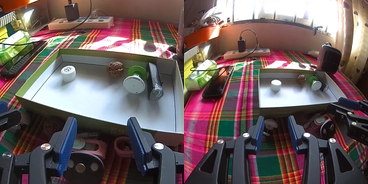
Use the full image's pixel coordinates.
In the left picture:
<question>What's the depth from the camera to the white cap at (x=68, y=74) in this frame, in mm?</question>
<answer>233</answer>
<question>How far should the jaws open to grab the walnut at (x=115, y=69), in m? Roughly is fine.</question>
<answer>0.03</answer>
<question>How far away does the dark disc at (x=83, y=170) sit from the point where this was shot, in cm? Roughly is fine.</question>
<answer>12</answer>
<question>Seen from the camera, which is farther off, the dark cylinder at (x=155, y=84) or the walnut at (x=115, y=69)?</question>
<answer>walnut</answer>
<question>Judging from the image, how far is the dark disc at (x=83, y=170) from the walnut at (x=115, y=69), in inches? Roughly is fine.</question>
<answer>6</answer>
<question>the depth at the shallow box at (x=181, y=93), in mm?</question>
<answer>166</answer>
